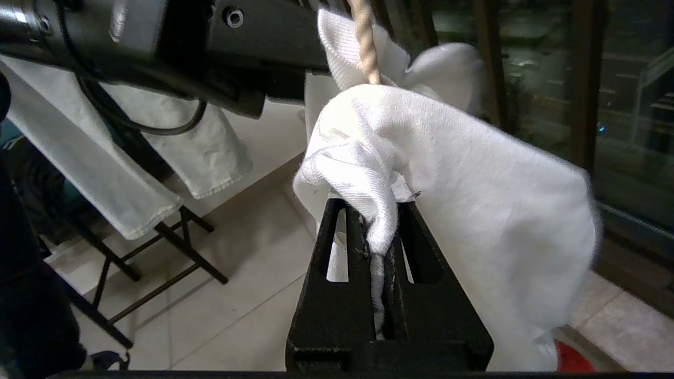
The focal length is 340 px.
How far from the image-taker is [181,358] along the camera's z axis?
110.1 centimetres

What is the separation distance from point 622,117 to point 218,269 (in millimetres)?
1300

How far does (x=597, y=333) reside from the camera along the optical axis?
466 mm

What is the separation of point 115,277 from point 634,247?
189.7cm

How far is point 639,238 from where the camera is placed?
0.45 meters

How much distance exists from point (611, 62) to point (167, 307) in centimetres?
147.9

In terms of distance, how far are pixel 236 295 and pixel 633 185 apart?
1.12 metres

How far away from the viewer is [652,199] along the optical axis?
0.41 meters

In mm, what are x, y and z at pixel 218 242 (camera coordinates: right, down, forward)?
(-513, 230, 1467)

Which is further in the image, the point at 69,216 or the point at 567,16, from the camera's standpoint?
the point at 69,216

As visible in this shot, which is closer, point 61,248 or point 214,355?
point 214,355

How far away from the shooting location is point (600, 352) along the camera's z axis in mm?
458

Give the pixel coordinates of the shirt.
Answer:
(374, 210)

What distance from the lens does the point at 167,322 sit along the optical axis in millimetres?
1256

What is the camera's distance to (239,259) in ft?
4.34

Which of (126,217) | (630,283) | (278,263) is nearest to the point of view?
(630,283)

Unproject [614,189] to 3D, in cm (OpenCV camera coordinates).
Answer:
(36.3, 0.0, 44.1)

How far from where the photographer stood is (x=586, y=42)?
0.34 metres
